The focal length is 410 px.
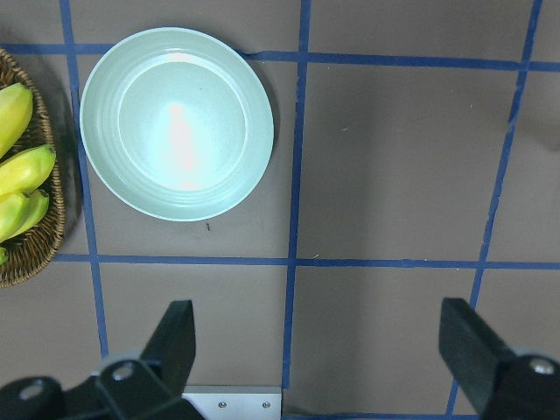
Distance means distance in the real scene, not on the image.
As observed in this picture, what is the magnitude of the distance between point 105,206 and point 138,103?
0.416 ft

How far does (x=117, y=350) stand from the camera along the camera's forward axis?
1.747 feet

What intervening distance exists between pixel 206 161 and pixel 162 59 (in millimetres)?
111

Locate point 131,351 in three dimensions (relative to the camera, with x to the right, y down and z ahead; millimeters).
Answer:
(-202, 186, 532)

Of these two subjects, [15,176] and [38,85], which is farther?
[38,85]

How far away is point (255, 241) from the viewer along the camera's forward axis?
1.604 ft

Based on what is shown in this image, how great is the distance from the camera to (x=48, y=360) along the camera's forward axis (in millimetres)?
533

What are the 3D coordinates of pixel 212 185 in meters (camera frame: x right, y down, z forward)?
(-0.083, -0.025, 0.456)

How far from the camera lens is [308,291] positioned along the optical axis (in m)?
0.513

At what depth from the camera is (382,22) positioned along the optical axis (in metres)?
0.416

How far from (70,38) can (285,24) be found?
21.7 cm

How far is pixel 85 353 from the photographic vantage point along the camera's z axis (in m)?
0.532

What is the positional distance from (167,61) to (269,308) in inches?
12.23

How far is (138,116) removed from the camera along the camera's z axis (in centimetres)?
43.0

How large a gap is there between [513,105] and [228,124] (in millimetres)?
312

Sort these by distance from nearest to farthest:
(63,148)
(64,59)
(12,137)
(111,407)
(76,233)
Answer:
(111,407) < (12,137) < (64,59) < (63,148) < (76,233)

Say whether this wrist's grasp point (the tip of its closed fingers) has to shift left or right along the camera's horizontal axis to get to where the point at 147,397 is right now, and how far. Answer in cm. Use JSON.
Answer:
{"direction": "left", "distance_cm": 4.1}

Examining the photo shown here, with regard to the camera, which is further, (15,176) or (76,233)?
(76,233)

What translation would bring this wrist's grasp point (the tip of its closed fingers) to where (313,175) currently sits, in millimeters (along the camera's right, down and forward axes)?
(19, -76, 306)

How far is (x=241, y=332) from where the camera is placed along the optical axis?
52.9 centimetres

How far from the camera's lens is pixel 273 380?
1.823 ft

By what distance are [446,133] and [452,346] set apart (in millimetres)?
367

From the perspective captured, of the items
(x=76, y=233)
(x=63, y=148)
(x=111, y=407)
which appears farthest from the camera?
(x=76, y=233)

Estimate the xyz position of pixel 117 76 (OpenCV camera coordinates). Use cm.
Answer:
(-17.0, -13.3, 41.1)

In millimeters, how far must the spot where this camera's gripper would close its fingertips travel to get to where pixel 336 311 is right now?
380

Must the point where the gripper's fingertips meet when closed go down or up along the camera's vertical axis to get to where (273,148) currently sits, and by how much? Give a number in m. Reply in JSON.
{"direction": "up", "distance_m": 0.106}
